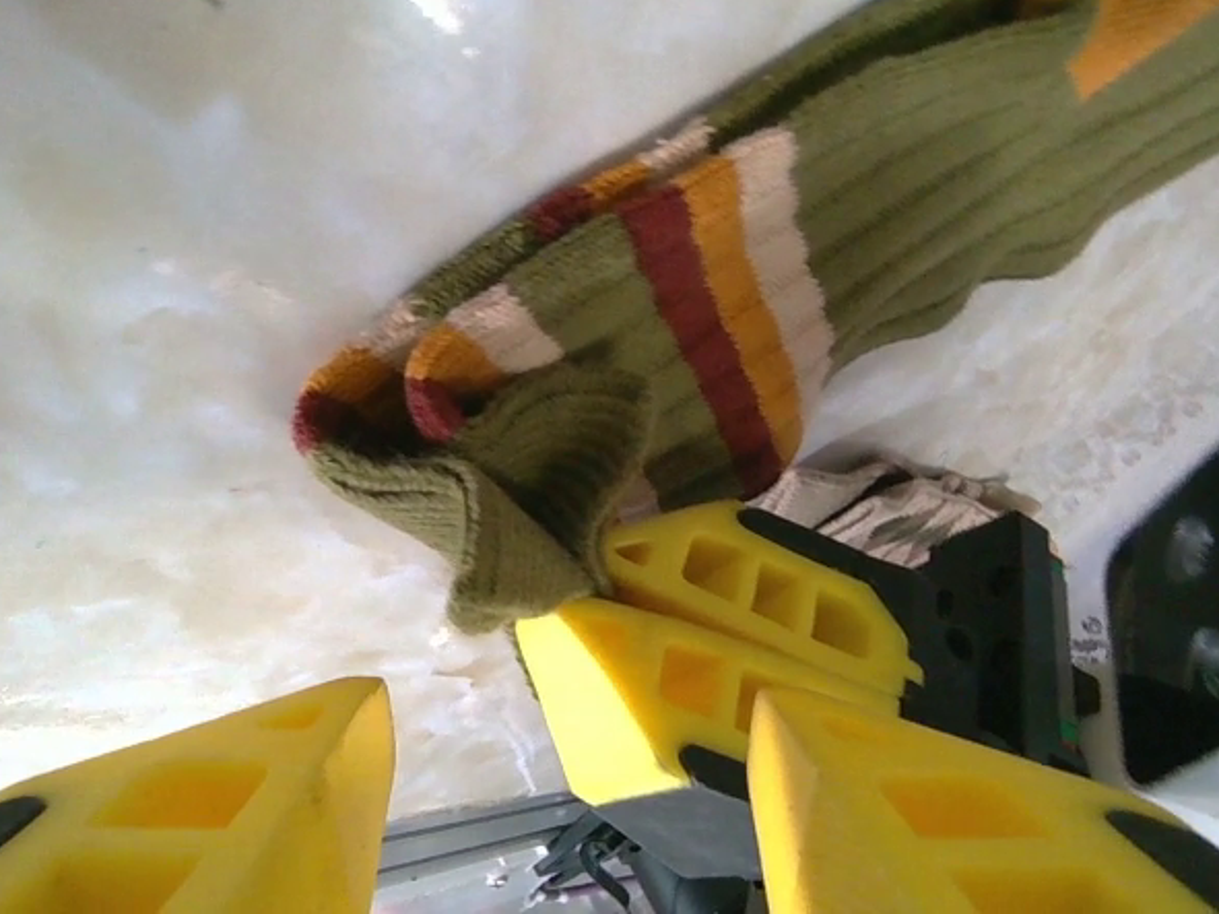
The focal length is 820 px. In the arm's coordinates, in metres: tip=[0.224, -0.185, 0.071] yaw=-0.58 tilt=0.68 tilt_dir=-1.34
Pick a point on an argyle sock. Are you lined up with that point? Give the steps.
Argyle sock: pixel (636, 341)
Spot straight below the gripper: (436, 487)
Offset right in the picture ~ 0.041 m
Offset up in the picture ~ -0.003 m
Picture right, in the arm's axes = (cos(yaw), sin(yaw)) = (cos(-0.58), sin(-0.58)) = (0.836, -0.548)
Picture up, in the arm's axes = (-sin(yaw), cos(yaw)) = (0.548, 0.836)
Move = offset right * picture right + offset up * picture up = 0.041 * (0.836, -0.548) + (-0.003) * (0.548, 0.836) = (0.033, -0.025) m
Target = tip + move = (0.224, -0.185) + (0.033, -0.025) = (0.257, -0.210) m
Distance to move = sqrt(0.033**2 + (-0.025)**2) = 0.041 m
Lined up (within 0.02 m)? 0.041 >= 0.02, so no
